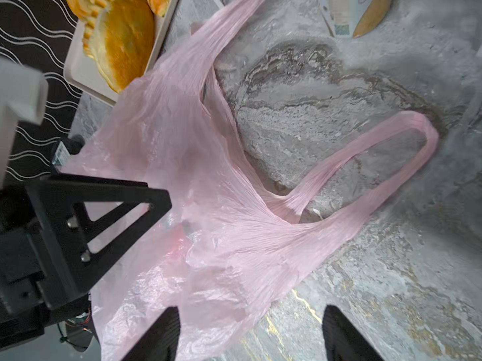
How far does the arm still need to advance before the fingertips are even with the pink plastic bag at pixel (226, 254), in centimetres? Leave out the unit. 14.1
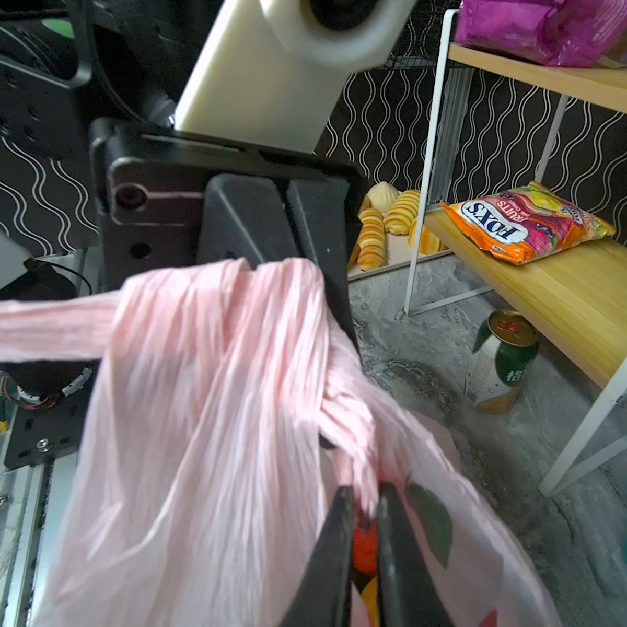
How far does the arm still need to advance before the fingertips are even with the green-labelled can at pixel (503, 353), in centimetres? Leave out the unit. 24.4
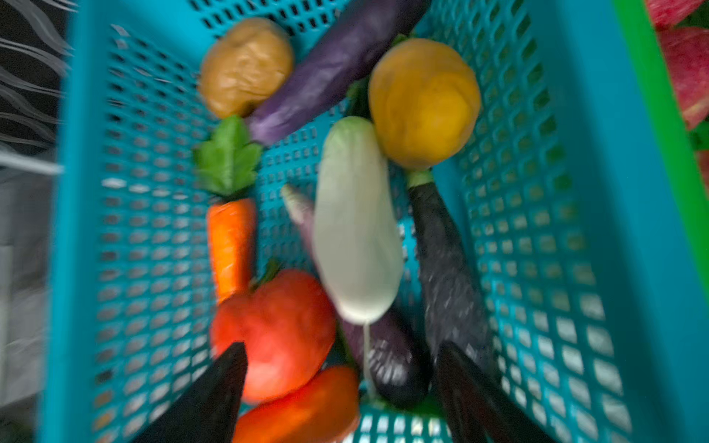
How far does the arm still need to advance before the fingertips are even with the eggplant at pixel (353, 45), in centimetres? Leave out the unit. 13.6
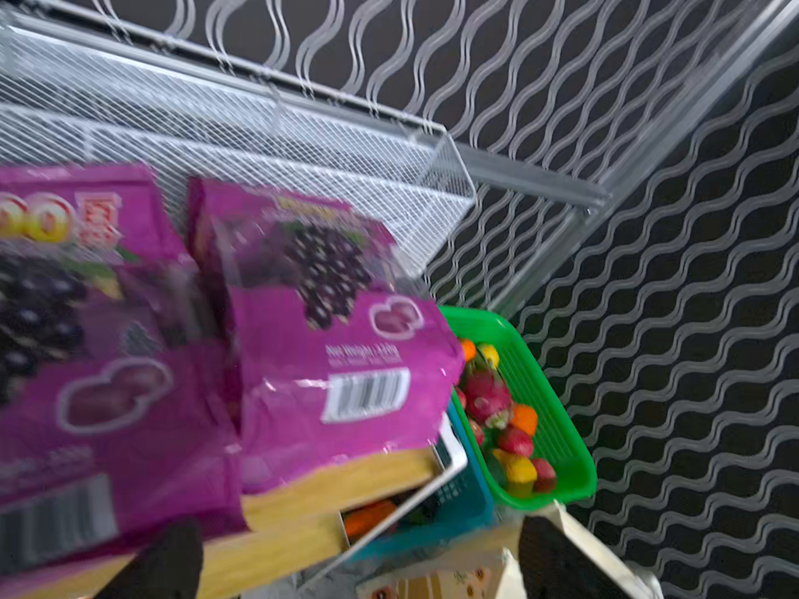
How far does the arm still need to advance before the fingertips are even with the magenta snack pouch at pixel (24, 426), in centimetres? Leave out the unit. 3.8
